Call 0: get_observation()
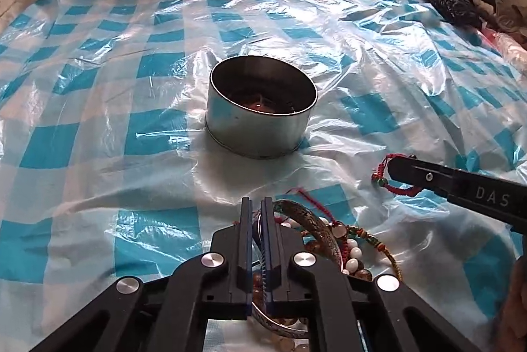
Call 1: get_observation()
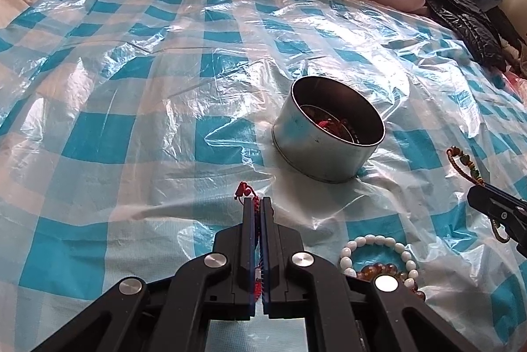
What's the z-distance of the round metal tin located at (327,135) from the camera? 0.204 m.
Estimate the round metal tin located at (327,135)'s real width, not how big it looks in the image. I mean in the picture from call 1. 0.087 m.
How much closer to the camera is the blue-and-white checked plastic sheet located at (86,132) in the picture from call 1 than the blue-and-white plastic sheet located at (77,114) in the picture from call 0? 0.033 m.
